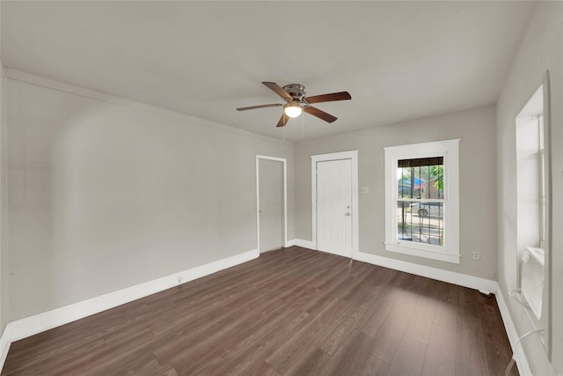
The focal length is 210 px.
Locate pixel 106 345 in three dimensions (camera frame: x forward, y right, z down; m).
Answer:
(1.93, -1.60, 1.44)

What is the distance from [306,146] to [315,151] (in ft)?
0.90

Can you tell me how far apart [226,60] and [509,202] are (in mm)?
2997

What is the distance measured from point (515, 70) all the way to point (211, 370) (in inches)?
140

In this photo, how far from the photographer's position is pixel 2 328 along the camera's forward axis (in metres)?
1.81

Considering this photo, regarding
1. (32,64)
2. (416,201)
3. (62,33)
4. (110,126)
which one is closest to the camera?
(62,33)

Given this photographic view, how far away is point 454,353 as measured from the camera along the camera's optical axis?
1808 millimetres

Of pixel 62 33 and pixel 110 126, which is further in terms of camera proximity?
pixel 110 126

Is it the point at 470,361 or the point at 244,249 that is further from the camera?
the point at 244,249

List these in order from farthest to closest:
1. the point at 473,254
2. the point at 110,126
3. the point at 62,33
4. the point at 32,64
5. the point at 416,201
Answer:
the point at 416,201 > the point at 473,254 > the point at 110,126 > the point at 32,64 > the point at 62,33

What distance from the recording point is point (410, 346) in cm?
189

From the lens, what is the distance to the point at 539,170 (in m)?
1.71

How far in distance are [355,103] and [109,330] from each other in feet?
12.4

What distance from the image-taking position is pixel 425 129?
333 centimetres

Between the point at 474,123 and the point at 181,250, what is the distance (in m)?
4.56

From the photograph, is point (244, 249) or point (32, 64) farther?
point (244, 249)

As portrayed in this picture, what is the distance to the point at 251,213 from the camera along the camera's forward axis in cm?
417

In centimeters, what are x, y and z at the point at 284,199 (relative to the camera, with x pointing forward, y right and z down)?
(493, 7, 27)

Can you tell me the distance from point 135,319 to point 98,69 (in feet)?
8.39

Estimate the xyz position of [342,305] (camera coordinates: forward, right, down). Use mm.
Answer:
(2531, 733, 1412)

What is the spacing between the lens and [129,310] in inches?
97.1

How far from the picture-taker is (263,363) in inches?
67.7

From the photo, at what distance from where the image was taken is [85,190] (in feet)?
7.72
